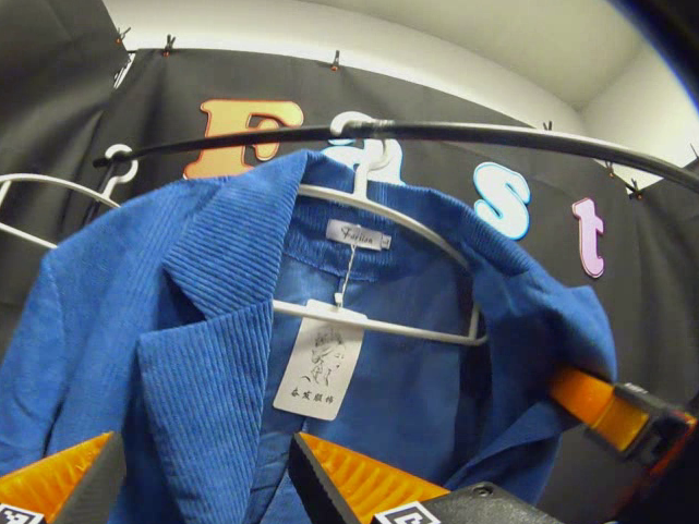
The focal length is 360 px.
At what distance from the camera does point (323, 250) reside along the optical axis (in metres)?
0.247

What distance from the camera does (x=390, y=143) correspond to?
288 mm

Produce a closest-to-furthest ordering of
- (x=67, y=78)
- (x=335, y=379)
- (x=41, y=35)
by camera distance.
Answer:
(x=335, y=379)
(x=41, y=35)
(x=67, y=78)

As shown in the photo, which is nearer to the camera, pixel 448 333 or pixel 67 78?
pixel 448 333

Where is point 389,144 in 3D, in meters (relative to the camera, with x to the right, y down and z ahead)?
(0.042, -0.112, 0.288)

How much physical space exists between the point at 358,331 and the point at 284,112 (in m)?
0.783

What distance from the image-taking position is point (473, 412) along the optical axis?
0.836 feet

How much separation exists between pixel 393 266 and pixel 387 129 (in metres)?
0.127

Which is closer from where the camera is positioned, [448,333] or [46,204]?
[448,333]

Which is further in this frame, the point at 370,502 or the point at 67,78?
the point at 67,78

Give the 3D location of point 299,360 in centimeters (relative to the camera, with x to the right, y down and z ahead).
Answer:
(-3.1, 7.5, 22.8)

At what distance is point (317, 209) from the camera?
246mm

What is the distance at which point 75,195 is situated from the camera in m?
0.656

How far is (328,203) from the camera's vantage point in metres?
0.249

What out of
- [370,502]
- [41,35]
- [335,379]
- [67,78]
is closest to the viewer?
[370,502]

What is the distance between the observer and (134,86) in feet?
2.567

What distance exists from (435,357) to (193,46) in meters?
1.262

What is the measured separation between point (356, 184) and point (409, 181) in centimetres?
58.8

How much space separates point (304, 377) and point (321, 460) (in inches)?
4.34

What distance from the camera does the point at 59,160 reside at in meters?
0.595

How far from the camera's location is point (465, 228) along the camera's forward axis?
25.6 centimetres

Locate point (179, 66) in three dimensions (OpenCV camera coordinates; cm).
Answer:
(-45.3, -70.4, 83.2)

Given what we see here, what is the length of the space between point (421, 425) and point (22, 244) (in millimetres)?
833
